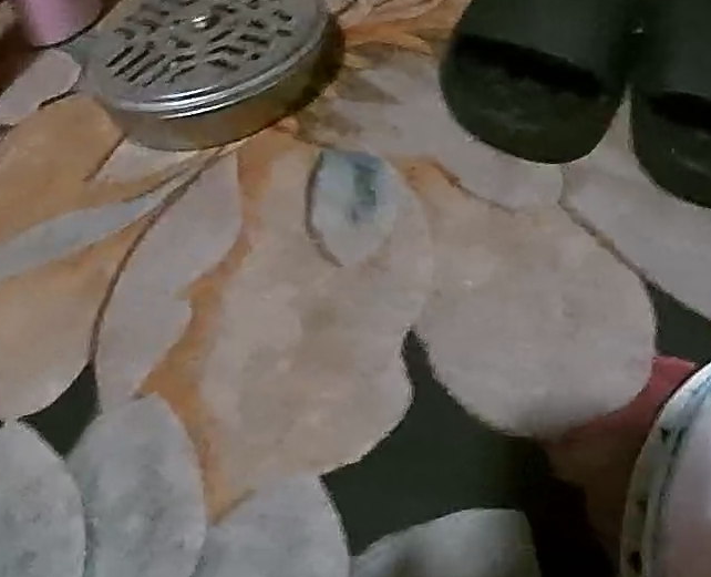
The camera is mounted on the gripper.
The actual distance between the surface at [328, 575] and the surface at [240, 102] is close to 9 in.
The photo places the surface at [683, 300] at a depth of 12 in.
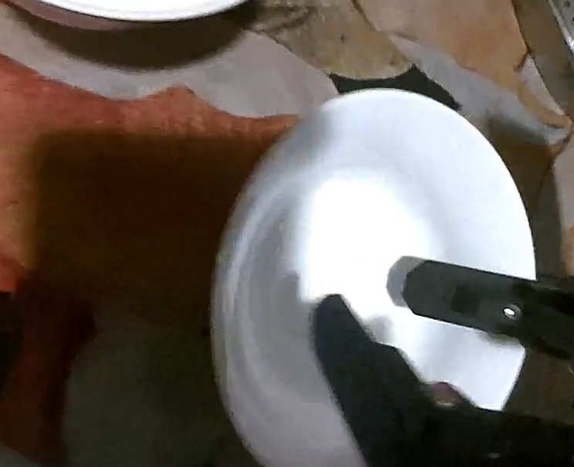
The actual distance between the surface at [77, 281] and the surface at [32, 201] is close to 1 in.
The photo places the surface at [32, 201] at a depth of 5 in.
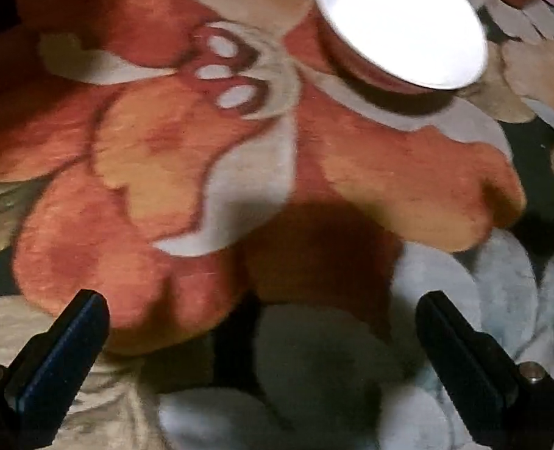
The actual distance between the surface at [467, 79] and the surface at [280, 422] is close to 8 in.
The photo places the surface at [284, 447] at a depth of 7 in.
